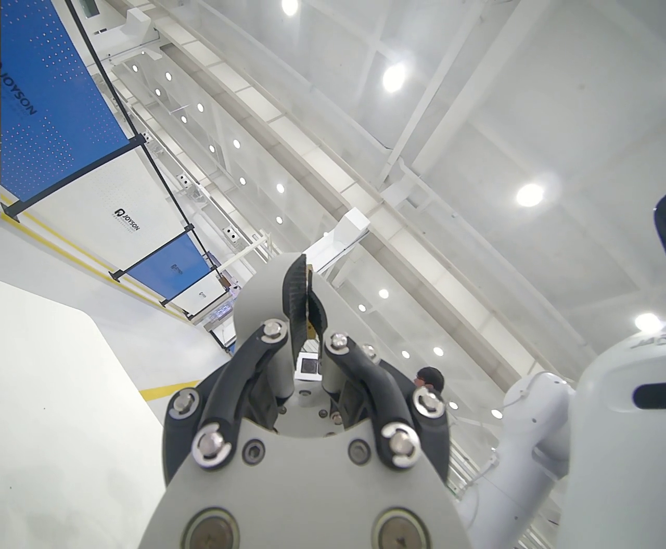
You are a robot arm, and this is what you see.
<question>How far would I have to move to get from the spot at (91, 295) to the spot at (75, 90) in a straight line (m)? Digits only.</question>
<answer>1.57</answer>
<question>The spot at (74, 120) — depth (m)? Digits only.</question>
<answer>1.57</answer>
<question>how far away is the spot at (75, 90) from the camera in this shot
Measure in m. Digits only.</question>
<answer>1.44</answer>
